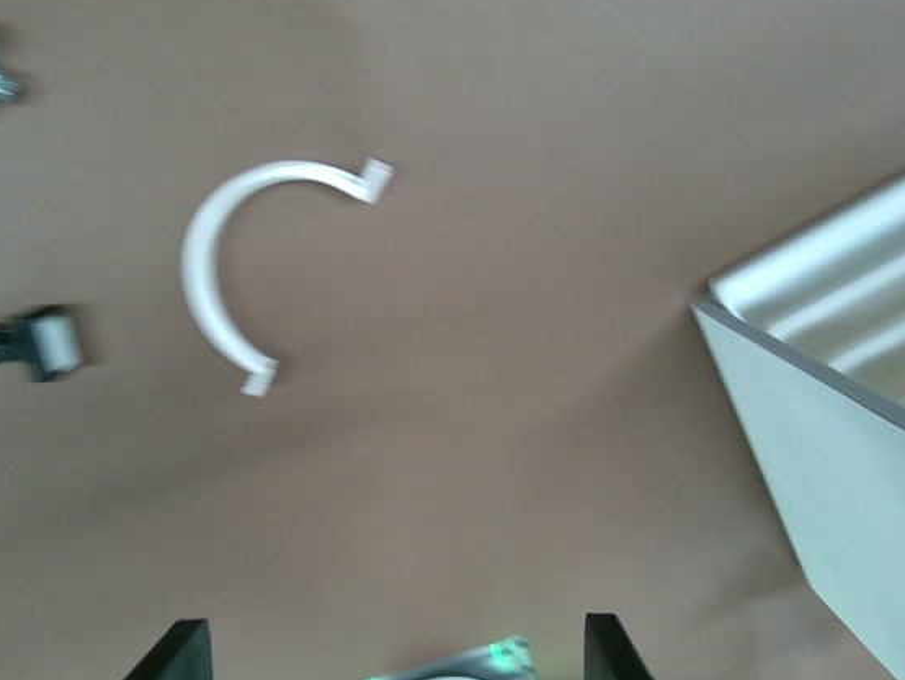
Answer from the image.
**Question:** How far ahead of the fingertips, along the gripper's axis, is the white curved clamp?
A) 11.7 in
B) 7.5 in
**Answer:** A)

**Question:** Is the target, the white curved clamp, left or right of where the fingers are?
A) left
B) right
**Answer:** A)

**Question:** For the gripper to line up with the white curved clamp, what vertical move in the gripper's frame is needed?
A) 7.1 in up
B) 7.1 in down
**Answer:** A)

